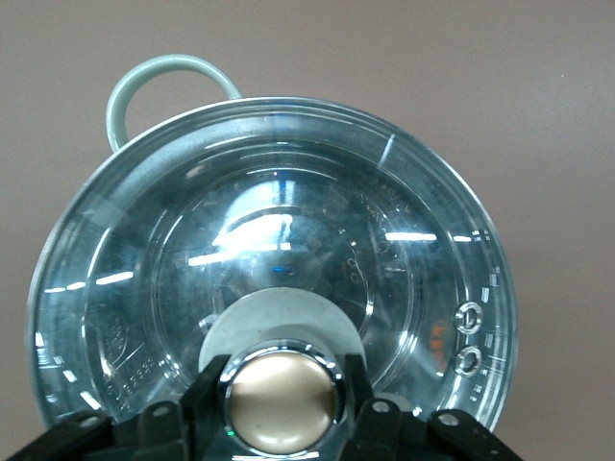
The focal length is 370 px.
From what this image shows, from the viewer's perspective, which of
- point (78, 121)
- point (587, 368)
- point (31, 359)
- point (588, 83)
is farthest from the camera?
point (587, 368)

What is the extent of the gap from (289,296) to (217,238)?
0.197 feet

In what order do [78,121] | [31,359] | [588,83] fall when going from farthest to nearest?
1. [588,83]
2. [78,121]
3. [31,359]

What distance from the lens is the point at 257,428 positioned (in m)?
0.129

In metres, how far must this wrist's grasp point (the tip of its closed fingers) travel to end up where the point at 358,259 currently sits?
0.074

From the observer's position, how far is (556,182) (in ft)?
1.067

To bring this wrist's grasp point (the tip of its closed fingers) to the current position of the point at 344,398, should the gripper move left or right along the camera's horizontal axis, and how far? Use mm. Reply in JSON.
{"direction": "right", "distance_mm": 23}

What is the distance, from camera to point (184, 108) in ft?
0.985

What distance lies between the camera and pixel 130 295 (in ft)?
0.645

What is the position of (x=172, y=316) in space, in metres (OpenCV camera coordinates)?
(-0.075, 0.044, 0.202)

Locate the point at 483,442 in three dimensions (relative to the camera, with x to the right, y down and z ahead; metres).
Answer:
(0.046, 0.055, 0.097)

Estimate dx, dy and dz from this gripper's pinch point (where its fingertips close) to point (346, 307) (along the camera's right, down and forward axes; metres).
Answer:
(0.030, -0.022, 0.042)

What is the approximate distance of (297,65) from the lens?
302 mm

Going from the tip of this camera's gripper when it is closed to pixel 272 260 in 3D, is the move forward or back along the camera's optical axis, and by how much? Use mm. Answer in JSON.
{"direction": "forward", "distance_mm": 31}

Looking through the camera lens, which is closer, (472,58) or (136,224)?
(136,224)

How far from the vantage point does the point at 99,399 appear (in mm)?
194

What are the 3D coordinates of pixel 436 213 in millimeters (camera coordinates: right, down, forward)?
(64, -11, 187)

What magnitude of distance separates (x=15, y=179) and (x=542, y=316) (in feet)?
1.526

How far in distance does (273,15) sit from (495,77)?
19.2 cm

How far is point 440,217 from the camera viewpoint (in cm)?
18.7

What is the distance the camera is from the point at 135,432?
11.0cm

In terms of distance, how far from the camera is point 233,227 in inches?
7.67

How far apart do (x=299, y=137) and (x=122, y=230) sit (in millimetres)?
99

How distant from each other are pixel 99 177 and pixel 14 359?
9.64 inches

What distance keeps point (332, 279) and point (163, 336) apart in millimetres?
97

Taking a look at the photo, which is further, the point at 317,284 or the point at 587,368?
the point at 587,368

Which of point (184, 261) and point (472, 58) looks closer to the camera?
point (184, 261)
